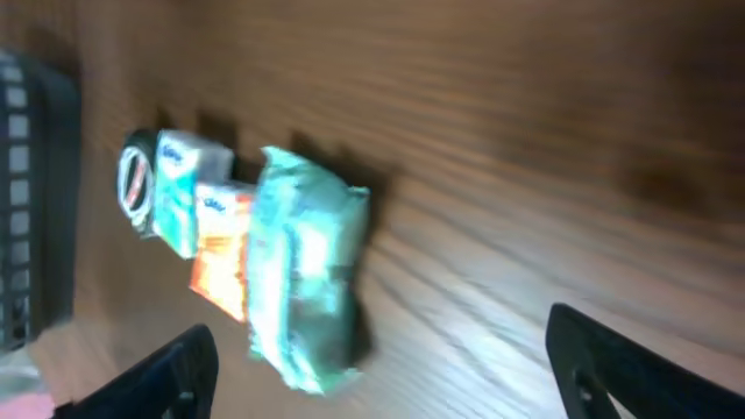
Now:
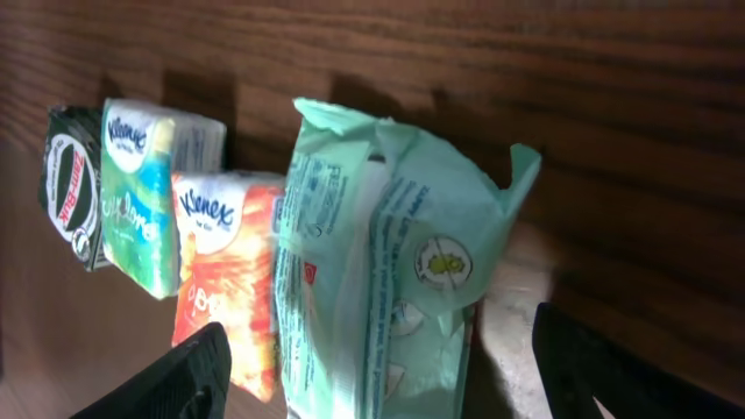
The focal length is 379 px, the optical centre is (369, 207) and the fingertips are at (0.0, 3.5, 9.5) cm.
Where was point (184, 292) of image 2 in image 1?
[199, 255]
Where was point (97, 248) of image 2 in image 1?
[149, 224]
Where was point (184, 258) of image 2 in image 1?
[200, 234]
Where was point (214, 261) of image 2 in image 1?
[217, 236]
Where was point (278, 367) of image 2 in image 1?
[247, 301]
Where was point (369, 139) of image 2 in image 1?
[296, 175]
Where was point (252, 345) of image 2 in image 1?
[235, 286]
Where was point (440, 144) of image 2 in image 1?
[334, 181]
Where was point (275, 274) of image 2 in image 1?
[248, 245]
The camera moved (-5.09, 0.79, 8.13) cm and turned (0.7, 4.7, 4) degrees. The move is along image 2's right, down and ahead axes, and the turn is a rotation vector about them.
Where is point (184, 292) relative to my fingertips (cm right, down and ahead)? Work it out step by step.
In image 1: (199, 255)
Lens distortion: small
Without the rotation = (199, 255) rotated by (-0.7, -4.7, -4) degrees = (164, 275)
Disparity in x = 164 - 184 = -20 px
Pixels from centre = 164 - 369 = -205 px
Depth = (focal length × move right - pixels from centre × move ahead) / disparity = (379 × (-5.09) - (-205) × 8.13) / (-20) = (-1929.11 - (-1666.65)) / (-20) = -262.46 / (-20) = 13.1 cm
Right of the camera = (x - centre x) × depth / focal length = (184 - 369) × 13.1 / 379 = -6.4 cm
Down from the camera = (y - centre y) × depth / focal length = (292 - 207) × 13.1 / 379 = 2.9 cm
Offset = (right, down, depth) - fingertips = (-6.4, 2.9, 13.1) - (0.0, 3.5, 9.5) = (-6.4, -0.6, 3.6) cm
Between the fingers? no
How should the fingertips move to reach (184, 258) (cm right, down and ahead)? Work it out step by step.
In image 1: (200, 234)
Lens distortion: small
Without the rotation = (200, 234) rotated by (-0.7, -4.7, -4) degrees = (164, 253)
Disparity in x = 164 - 184 = -20 px
Pixels from centre = 164 - 369 = -205 px
Depth = (focal length × move right - pixels from centre × move ahead) / disparity = (379 × (-5.09) - (-205) × 8.13) / (-20) = (-1929.11 - (-1666.65)) / (-20) = -262.46 / (-20) = 13.1 cm
Right of the camera = (x - centre x) × depth / focal length = (184 - 369) × 13.1 / 379 = -6.4 cm
Down from the camera = (y - centre y) × depth / focal length = (258 - 207) × 13.1 / 379 = 1.8 cm
Offset = (right, down, depth) - fingertips = (-6.4, 1.8, 13.1) - (0.0, 3.5, 9.5) = (-6.4, -1.7, 3.6) cm
Between the fingers? no
